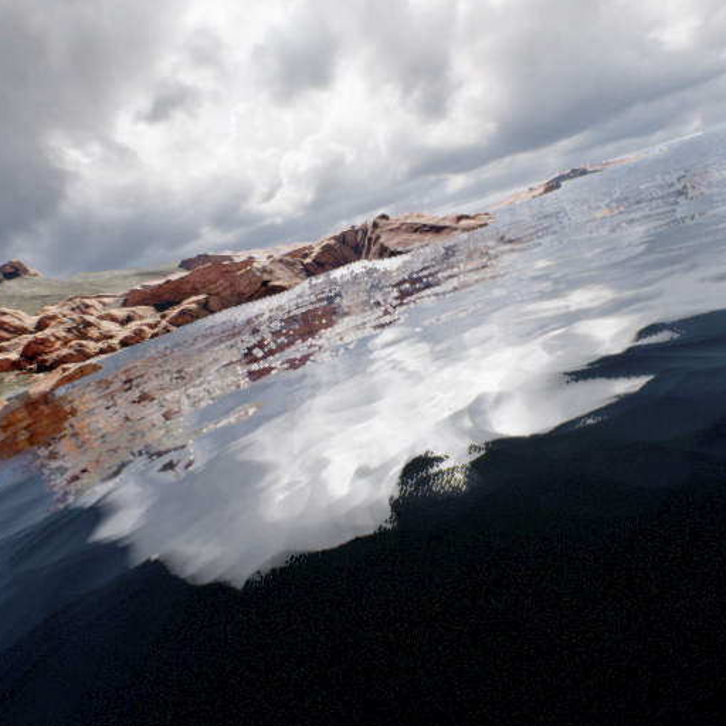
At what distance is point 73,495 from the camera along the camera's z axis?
77.4ft

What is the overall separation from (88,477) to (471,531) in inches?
894

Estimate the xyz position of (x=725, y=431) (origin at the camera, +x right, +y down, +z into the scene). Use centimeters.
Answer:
(1036, 195, 1333)

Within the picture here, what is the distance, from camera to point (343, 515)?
14.9 m

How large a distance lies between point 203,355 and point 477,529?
47635mm

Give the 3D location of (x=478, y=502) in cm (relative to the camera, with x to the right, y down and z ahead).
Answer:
(337, 409, 1357)

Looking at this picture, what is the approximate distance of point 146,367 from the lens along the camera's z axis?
58.3m

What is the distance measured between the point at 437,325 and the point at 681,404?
20.2m

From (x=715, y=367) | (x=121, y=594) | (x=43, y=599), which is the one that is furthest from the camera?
(x=715, y=367)

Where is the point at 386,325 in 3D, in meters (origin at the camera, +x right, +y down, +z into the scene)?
(1.98, -3.32, 39.63)

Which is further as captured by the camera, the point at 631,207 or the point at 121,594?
the point at 631,207

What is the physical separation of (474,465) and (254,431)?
13.2 m

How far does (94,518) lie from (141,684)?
11.6m

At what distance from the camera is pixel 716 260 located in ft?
95.2

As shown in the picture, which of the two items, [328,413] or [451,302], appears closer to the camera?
[328,413]

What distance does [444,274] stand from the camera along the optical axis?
2268 inches

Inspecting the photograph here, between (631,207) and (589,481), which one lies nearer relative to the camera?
(589,481)

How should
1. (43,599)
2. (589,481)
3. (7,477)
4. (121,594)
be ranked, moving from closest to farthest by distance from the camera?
(589,481)
(121,594)
(43,599)
(7,477)

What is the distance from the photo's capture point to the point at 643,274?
3098 cm

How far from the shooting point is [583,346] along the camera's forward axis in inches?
873

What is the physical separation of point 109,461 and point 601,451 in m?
26.1

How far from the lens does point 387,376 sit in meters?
26.8

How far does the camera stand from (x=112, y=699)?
1075cm
